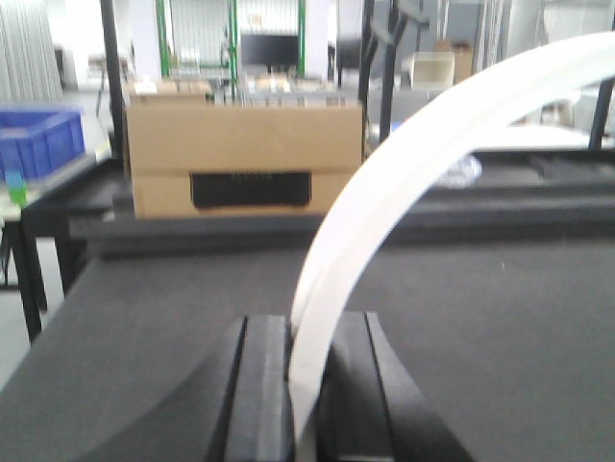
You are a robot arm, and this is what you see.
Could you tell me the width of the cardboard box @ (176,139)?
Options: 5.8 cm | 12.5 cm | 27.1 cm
12.5 cm
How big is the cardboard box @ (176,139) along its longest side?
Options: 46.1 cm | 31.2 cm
46.1 cm
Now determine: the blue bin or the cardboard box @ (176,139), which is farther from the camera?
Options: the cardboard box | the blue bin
the blue bin
